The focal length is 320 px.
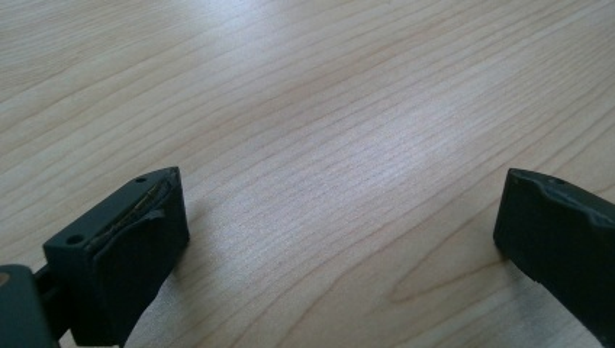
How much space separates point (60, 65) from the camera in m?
0.125

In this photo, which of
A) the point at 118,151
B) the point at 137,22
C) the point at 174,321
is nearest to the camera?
the point at 174,321

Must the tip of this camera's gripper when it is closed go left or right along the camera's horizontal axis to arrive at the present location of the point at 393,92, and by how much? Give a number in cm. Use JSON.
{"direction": "right", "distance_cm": 2.3}

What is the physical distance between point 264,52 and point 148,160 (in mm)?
61

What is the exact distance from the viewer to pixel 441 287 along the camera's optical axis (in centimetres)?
9.1

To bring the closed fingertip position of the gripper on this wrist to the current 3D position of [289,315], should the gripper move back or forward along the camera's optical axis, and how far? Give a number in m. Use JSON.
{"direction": "back", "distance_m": 0.023}

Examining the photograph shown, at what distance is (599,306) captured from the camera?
6.0cm

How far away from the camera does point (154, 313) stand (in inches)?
3.51

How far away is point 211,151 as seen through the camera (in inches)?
4.31

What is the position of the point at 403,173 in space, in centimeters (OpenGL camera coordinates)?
(3.2, 0.0, -10.6)

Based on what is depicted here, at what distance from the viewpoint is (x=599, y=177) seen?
10.4cm

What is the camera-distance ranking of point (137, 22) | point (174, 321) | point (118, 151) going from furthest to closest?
point (137, 22) → point (118, 151) → point (174, 321)

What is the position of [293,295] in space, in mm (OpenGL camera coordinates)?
(-4, -35, -91)

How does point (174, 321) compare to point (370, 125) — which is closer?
point (174, 321)

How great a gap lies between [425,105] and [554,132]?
46 mm

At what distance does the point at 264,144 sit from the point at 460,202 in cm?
6.8

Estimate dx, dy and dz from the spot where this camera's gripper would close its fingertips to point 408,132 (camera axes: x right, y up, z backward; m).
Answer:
(0.026, 0.017, 0.000)

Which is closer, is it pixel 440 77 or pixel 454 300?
pixel 454 300

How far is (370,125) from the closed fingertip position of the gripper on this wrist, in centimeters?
2.3

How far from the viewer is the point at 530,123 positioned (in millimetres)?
113

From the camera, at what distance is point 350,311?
89 mm

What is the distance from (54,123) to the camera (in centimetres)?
11.4

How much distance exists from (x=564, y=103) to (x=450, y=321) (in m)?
0.092

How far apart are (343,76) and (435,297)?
3.30 inches

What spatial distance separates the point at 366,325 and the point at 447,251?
33mm

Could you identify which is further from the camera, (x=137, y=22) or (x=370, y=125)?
(x=137, y=22)

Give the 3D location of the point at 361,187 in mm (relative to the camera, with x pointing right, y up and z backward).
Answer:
(18, -4, -104)
